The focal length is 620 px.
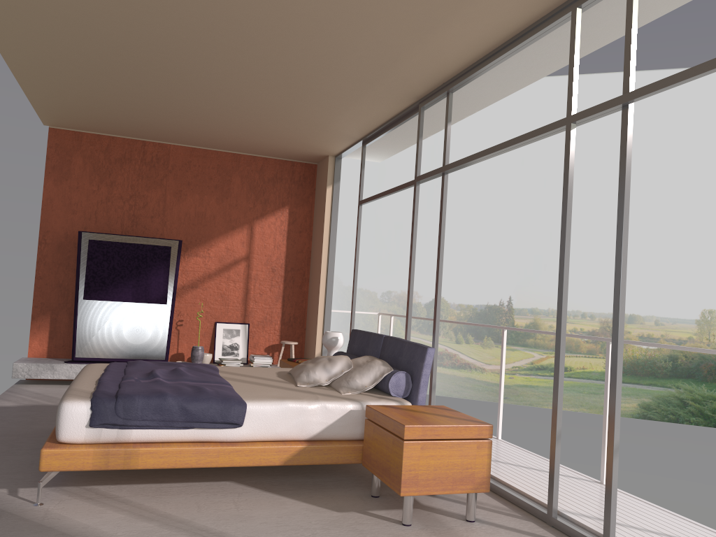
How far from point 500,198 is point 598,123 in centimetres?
449

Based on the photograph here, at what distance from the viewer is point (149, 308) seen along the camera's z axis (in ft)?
25.2

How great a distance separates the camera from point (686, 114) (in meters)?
22.3

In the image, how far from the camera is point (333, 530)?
3318 millimetres

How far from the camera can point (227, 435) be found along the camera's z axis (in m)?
3.80

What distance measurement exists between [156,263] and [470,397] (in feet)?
60.9

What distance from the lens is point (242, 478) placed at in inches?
163

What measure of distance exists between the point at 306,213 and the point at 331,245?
0.80 m

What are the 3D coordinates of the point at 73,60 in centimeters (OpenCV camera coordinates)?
(-249, -181, 541)

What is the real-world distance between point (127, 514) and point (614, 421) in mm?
2637

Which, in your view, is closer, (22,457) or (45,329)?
(22,457)

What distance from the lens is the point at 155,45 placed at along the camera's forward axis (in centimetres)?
496

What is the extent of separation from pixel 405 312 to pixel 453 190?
5.33 meters

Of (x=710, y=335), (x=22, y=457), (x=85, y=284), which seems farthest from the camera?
(x=710, y=335)

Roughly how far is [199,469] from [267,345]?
4.33 m

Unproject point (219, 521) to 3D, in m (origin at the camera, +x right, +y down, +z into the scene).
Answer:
(-0.74, 1.36, 3.34)

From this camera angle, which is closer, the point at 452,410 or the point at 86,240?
the point at 452,410

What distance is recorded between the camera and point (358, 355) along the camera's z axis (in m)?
5.59

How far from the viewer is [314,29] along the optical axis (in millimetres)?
4467

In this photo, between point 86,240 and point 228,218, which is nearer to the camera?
point 86,240

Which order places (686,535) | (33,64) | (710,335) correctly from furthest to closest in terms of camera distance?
(710,335) → (33,64) → (686,535)

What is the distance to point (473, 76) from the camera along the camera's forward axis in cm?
497

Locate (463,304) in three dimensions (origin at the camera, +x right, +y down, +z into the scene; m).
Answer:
(4.19, 1.43, 24.54)
